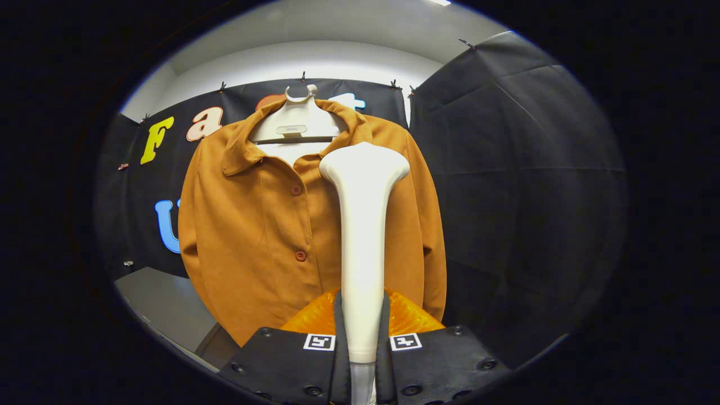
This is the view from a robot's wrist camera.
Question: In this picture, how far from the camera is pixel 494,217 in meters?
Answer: Roughly 0.517 m.

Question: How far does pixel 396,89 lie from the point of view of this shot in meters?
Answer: Roughly 1.010 m.

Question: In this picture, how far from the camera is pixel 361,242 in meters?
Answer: Roughly 0.118 m.

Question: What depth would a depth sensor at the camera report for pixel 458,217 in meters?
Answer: Roughly 0.689 m.

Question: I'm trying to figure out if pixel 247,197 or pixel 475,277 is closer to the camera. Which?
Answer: Pixel 247,197.

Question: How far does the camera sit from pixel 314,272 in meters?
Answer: Roughly 0.242 m.

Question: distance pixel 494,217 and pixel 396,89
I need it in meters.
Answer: Roughly 1.130 m.

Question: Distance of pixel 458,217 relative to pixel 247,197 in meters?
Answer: Roughly 0.723 m.

